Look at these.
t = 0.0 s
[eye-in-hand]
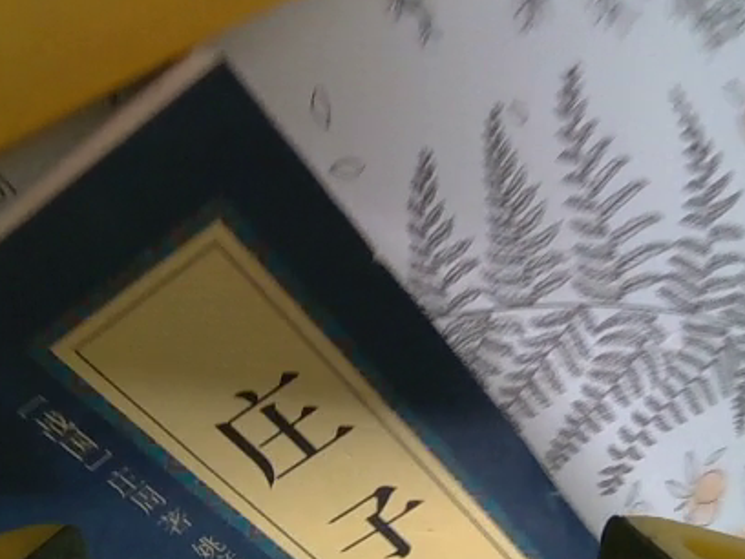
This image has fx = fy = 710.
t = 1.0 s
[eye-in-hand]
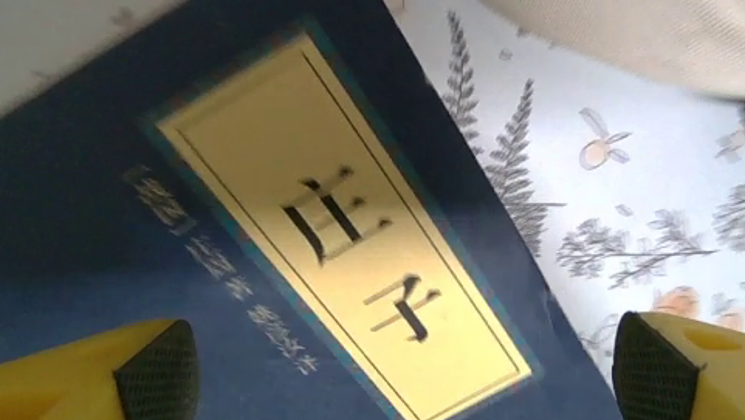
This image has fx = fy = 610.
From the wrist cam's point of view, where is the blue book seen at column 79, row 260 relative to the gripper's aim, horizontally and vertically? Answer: left by 6 cm, then up by 0 cm
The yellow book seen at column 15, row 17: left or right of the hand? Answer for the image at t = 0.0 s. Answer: left
